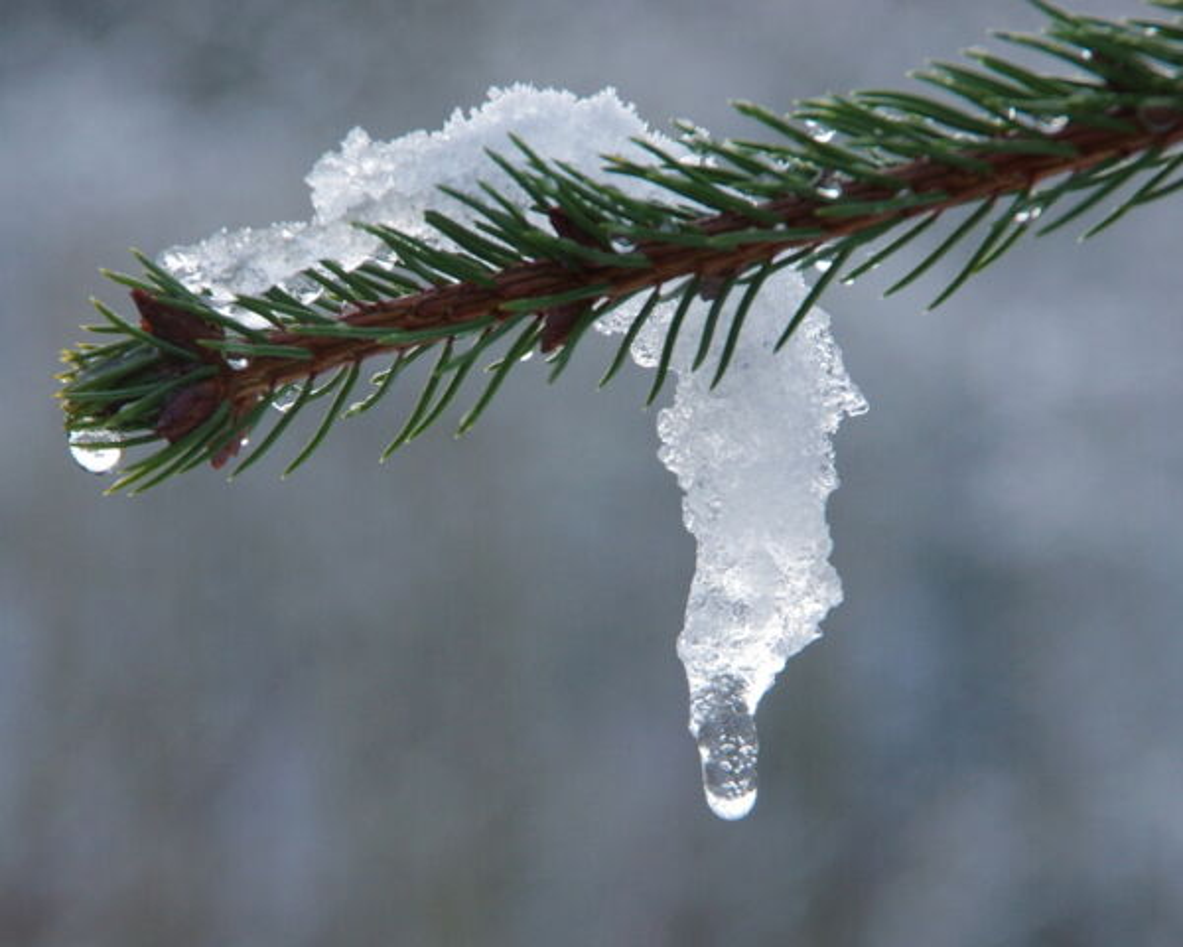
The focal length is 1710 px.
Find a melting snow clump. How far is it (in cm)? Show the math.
Pixel: (700, 429)
Edge pixels: (363, 133), (831, 606)
Size in the image = sqrt((831 - 363)**2 + (606 - 133)**2) = 665 px
Physical size ~ 6.5 cm
Depth = focal length * physical size / size in the image = 1710 * 6.5 / 665 = 16.7 cm
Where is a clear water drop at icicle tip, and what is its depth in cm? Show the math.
Pixel: (726, 746)
Edge pixels: (718, 679), (734, 817)
Size in the image = sqrt((734 - 718)**2 + (817 - 679)**2) = 139 px
Physical size ~ 1.4 cm
Depth = focal length * physical size / size in the image = 1710 * 1.4 / 139 = 17.2 cm
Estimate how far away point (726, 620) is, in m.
0.174
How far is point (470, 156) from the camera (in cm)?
15.2
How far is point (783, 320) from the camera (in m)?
0.165
